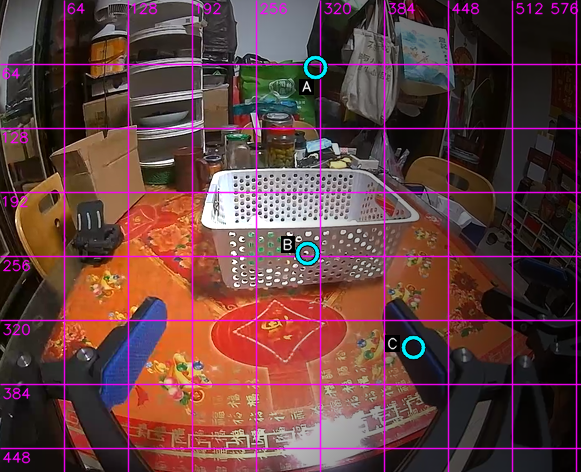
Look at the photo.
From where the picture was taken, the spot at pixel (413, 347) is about 0.08 m away.
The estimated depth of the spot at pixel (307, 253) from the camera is 0.34 m.
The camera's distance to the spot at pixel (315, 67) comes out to 1.29 m.
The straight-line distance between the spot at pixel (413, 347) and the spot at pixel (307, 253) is 0.26 m.
